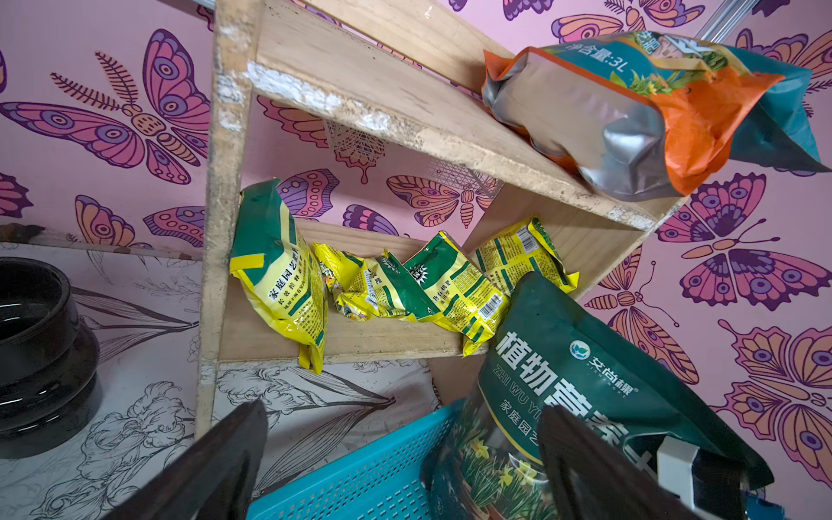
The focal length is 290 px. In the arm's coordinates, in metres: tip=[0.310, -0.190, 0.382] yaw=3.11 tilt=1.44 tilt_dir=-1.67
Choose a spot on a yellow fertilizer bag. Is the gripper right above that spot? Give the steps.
Yellow fertilizer bag: at (518, 251)
Spot straight below the gripper: below the picture
Gap right in the picture ≈ 0.200 m
Gap up in the picture ≈ 0.279 m
Picture right, in the arm's axes = (cos(yaw), sin(yaw)) = (cos(3.11), sin(3.11)) = (-1.000, 0.032)
Picture up, in the arm's axes = (-sin(yaw), cos(yaw)) = (-0.032, -1.000)
Move = gap right × picture right + gap up × picture up = 0.200 × (-1.000, 0.032) + 0.279 × (-0.032, -1.000) = (-0.209, -0.273) m
Goal = tip + move = (0.310, -0.190) + (-0.209, -0.273) = (0.101, -0.463) m
Length of the move = √((-0.209)² + (-0.273)²) = 0.344 m
Lined up (within 0.02 m)? 0.344 ≥ 0.02, so no
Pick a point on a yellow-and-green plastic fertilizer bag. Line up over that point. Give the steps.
Yellow-and-green plastic fertilizer bag: at (472, 304)
Spot straight below the gripper: below the picture
Gap right in the picture ≈ 0.150 m
Gap up in the picture ≈ 0.220 m
Picture right, in the arm's axes = (cos(yaw), sin(yaw)) = (cos(3.11), sin(3.11)) = (-1.000, 0.032)
Picture up, in the arm's axes = (-sin(yaw), cos(yaw)) = (-0.032, -1.000)
Move = gap right × picture right + gap up × picture up = 0.150 × (-1.000, 0.032) + 0.220 × (-0.032, -1.000) = (-0.157, -0.215) m
Goal = tip + move = (0.310, -0.190) + (-0.157, -0.215) = (0.153, -0.405) m
Length of the move = √((-0.157)² + (-0.215)²) = 0.266 m
Lined up before moving (within 0.02 m)? 0.266 ≥ 0.02, so no
